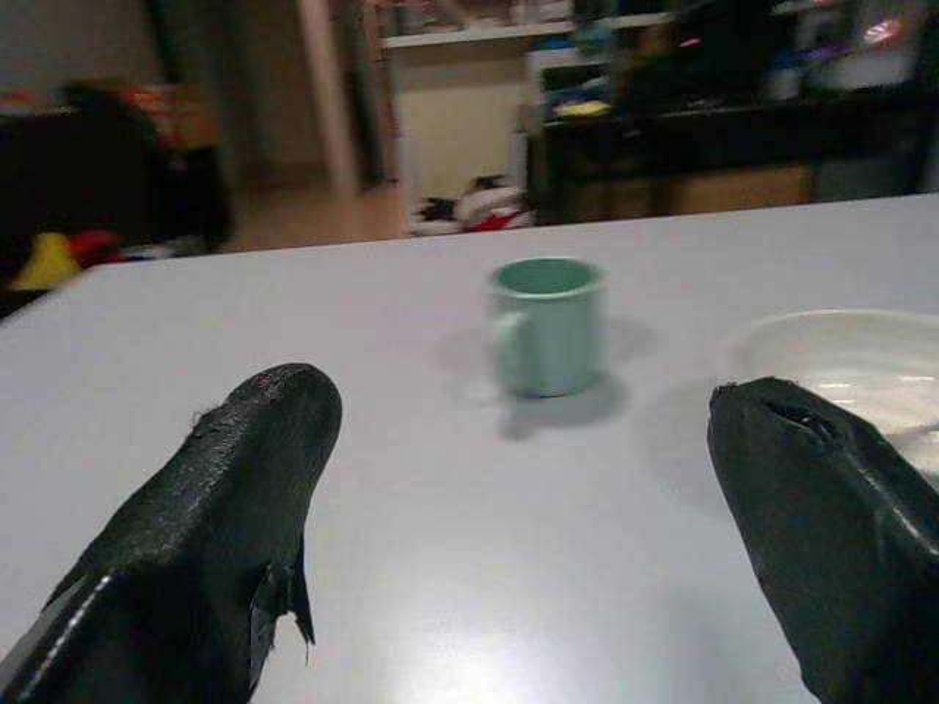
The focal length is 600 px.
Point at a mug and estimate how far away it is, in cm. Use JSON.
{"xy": [546, 327], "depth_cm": 39.1}
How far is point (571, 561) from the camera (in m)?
0.285
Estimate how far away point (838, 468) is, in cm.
6.9
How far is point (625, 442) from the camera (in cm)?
36.5
